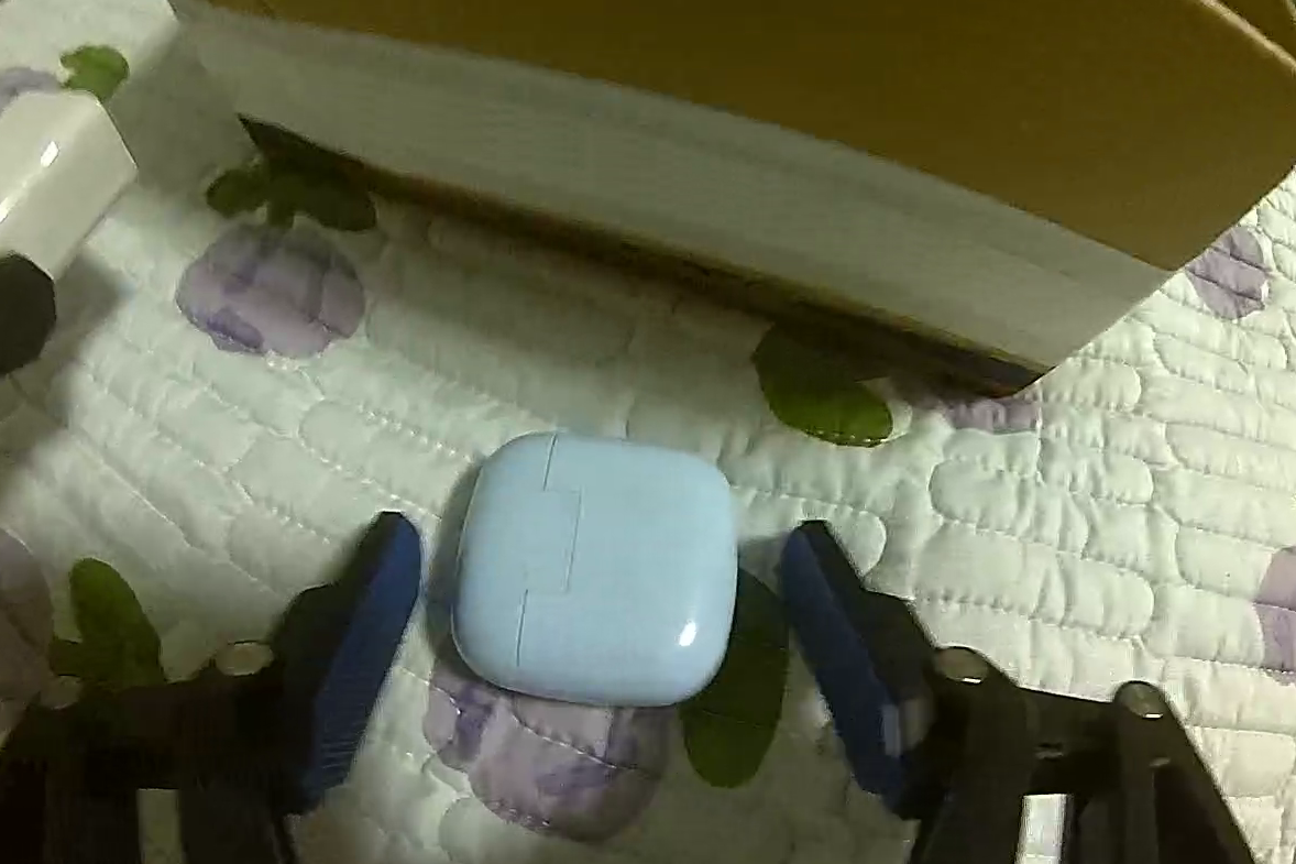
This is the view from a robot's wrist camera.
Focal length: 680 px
I'm wondering whether the pale blue case is less wide than 20 mm.
1: No
2: Yes
Answer: 1
How far away from the viewer does the pale blue case sit?
1: 106 mm
2: 157 mm
Answer: 1
